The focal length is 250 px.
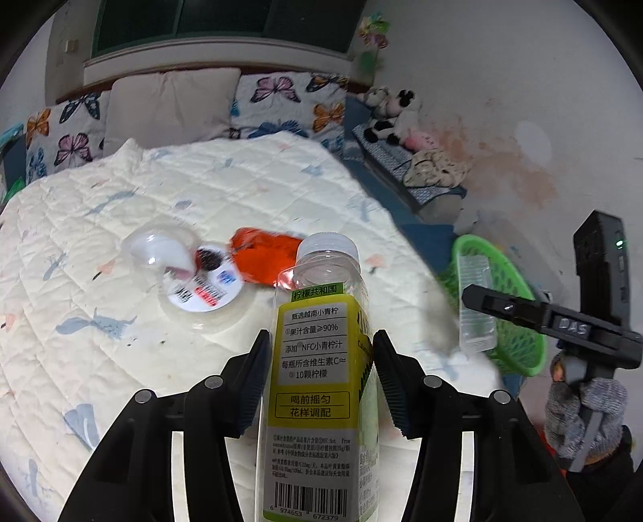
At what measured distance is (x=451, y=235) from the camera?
3.299 ft

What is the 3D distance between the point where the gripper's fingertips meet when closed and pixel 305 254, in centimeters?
4.6

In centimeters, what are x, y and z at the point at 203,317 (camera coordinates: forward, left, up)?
(18.7, 9.7, -3.7)

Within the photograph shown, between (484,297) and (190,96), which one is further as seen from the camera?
(190,96)

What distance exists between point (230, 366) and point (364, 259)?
0.225 m

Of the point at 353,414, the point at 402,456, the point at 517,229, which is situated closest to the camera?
the point at 353,414

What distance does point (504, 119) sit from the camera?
0.682 metres

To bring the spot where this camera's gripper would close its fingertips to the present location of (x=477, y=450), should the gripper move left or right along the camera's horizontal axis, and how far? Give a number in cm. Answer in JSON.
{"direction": "right", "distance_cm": 5.1}

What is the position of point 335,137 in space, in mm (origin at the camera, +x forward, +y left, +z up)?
(1098, -73, 676)

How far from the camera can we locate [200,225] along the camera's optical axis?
26.0 centimetres

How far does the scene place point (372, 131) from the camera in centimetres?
113.9

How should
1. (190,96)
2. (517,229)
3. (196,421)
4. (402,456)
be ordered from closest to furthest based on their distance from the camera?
(196,421) → (402,456) → (190,96) → (517,229)

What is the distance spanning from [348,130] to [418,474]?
4.697 ft

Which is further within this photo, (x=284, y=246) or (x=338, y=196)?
(x=338, y=196)

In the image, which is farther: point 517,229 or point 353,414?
point 517,229

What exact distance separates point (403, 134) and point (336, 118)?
1.116ft

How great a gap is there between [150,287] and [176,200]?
143 mm

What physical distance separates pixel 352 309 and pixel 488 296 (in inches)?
4.66

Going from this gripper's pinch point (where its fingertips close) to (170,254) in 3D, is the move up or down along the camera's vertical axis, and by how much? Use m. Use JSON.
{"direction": "up", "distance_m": 0.048}

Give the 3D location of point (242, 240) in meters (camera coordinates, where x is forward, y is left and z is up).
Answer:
(0.206, 0.068, 0.029)

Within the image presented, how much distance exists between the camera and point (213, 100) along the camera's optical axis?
0.753m

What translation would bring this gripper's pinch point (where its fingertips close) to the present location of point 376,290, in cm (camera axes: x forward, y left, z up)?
(13.0, -6.0, 1.7)

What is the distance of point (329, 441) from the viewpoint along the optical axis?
7.3 cm

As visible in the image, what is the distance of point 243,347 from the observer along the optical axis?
186 mm

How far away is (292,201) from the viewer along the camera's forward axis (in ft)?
1.085

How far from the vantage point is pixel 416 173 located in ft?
3.079

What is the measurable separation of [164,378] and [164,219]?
19.1 centimetres
